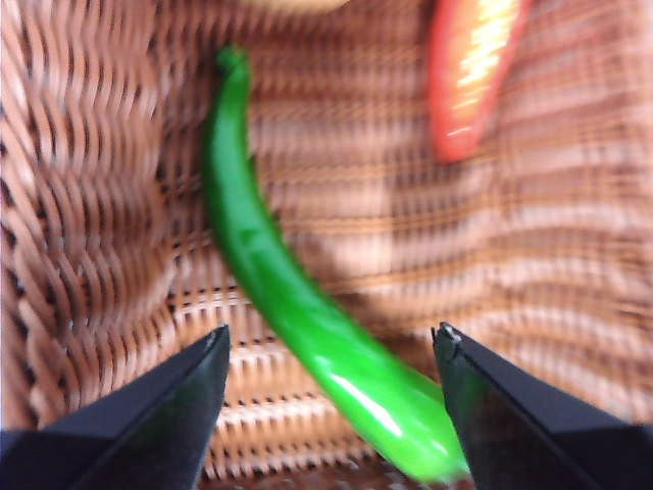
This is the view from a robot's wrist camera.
Robot, is the pepper at <295, 307> under 0.95 centimetres from your finger tips? (yes/no)
Answer: no
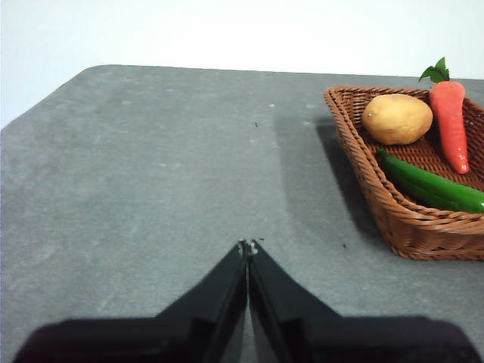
Robot, is the long glossy dark-green pepper at <431, 185> under 10 centimetres from your finger tips? (yes/no)
Answer: no
